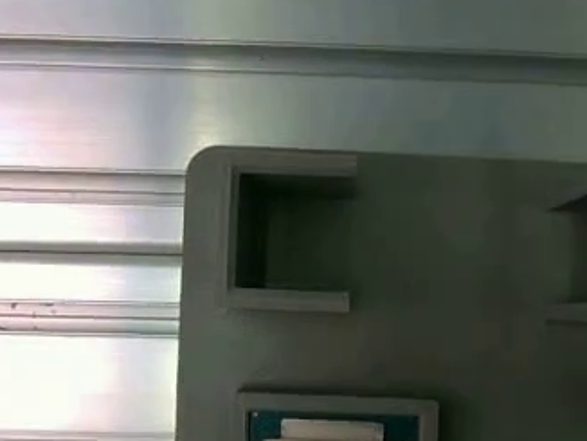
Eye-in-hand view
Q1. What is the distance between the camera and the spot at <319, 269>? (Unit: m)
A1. The depth is 0.209 m.

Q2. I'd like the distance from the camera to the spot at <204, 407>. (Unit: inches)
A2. Somewhere near 8.1 in.

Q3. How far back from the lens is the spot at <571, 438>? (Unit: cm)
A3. Its depth is about 20.3 cm.

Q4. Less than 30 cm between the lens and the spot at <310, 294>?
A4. Yep.

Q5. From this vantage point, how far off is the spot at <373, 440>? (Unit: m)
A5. The depth is 0.191 m.

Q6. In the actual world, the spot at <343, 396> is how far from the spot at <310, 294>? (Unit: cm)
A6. It comes to 3.9 cm.

